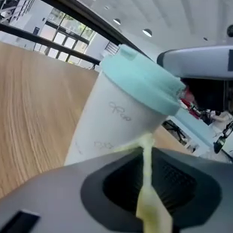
the drink container at (108,120) depth - 0.10 m
farther object (the spot at (180,122) | the spot at (156,6)) - The spot at (156,6)
the spot at (207,35) distance from viewpoint - 2.81 m
depth of the spot at (80,77) - 0.44 m
distance camera to the spot at (146,14) - 4.20 m
the spot at (79,136) depth value - 0.13 m
